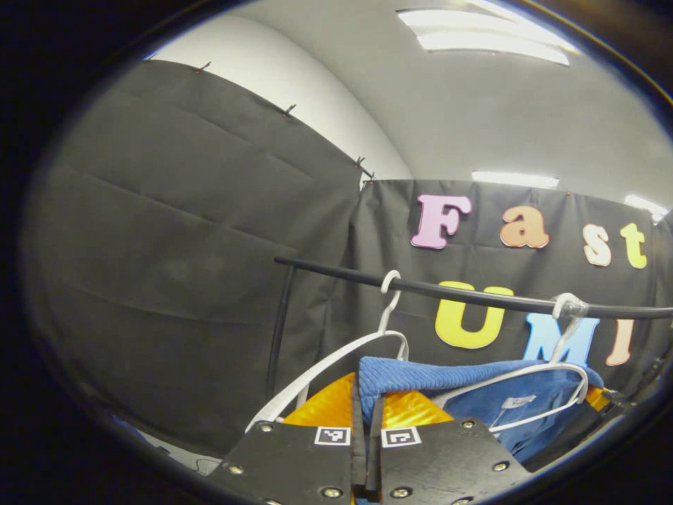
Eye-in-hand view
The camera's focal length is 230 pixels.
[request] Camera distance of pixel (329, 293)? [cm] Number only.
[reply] 119.4
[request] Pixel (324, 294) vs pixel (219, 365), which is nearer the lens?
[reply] pixel (219, 365)
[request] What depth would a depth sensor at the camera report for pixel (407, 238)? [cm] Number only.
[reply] 115.9
